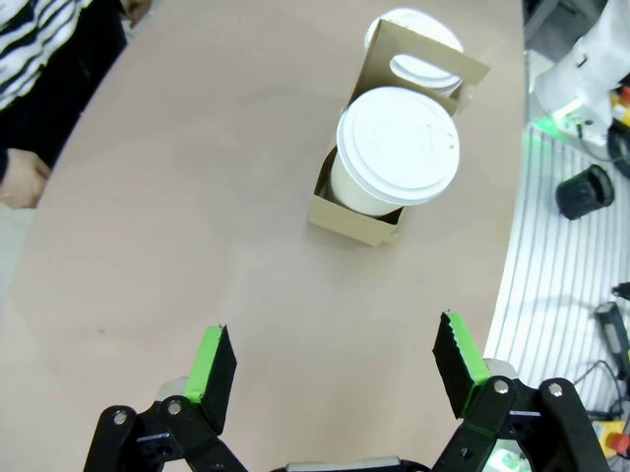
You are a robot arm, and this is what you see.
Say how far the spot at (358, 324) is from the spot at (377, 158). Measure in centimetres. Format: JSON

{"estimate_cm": 20.9}

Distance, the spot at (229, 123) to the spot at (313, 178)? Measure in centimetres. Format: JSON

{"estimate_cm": 13.0}

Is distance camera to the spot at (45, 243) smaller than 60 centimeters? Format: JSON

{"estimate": true}

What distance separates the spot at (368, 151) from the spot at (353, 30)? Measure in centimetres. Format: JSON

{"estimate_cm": 34.7}

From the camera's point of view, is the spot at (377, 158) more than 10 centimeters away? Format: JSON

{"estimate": true}

